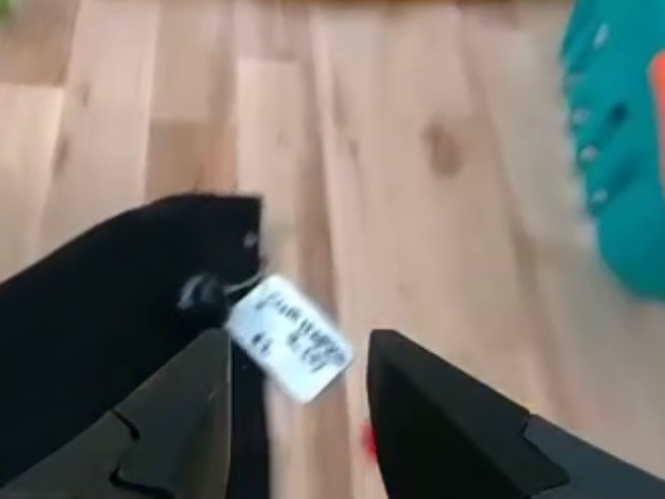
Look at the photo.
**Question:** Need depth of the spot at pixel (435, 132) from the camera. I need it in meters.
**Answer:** About 0.359m.

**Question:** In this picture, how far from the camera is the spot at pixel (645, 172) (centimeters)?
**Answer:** About 28.7cm.

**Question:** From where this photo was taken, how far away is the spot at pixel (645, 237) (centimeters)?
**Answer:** About 29.2cm.

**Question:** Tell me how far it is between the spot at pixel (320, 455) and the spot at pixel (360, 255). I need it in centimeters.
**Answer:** About 9.5cm.

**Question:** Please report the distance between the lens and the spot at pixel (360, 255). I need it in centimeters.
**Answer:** About 30.9cm.

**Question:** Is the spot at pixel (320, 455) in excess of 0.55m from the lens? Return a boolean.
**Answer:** False

